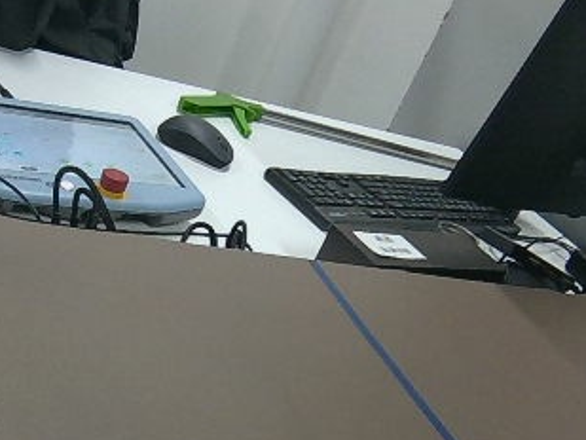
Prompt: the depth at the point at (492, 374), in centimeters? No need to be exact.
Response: Its depth is about 73 cm.

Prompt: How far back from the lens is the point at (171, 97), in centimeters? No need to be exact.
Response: 135 cm from the camera.

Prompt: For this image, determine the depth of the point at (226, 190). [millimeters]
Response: About 1119 mm from the camera.

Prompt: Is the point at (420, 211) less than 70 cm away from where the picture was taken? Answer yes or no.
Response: no

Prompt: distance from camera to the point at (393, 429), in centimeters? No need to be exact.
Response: 60 cm or so.

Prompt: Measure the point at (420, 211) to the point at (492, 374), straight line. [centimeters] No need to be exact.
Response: I'd say 57 cm.

